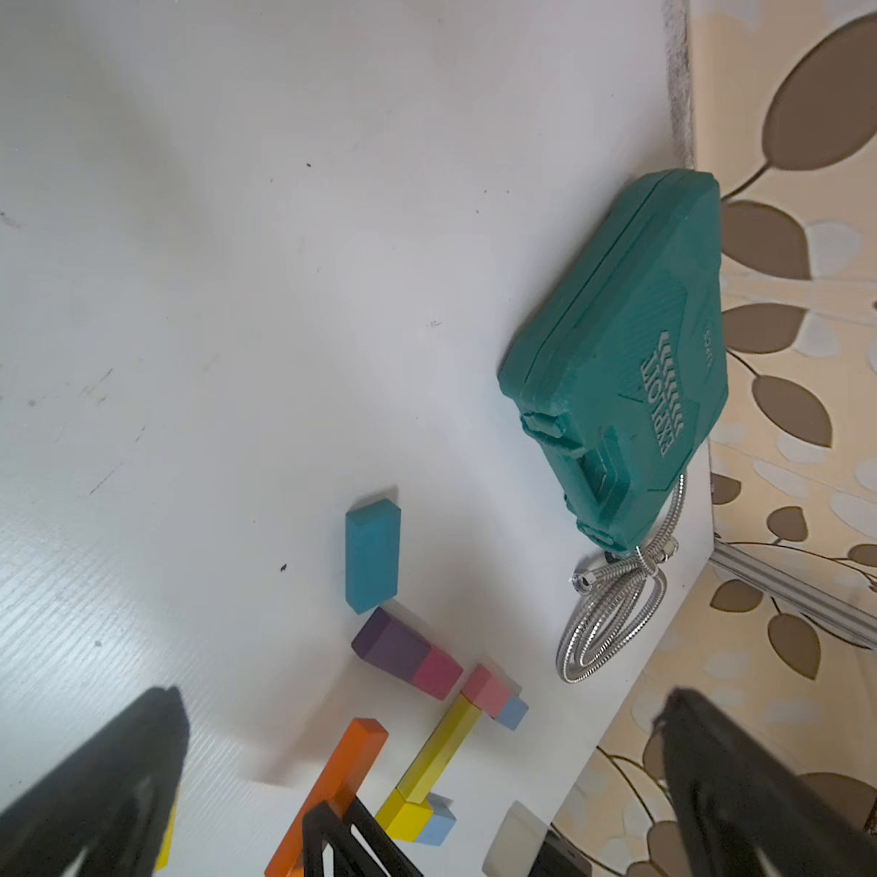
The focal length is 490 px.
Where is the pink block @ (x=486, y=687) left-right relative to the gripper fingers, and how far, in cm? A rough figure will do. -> Right: 6 centimeters
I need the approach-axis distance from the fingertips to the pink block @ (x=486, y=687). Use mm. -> 227 millimeters
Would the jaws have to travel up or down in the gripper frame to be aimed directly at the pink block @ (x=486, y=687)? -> Down
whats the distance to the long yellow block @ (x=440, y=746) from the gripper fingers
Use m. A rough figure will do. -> 0.37 meters
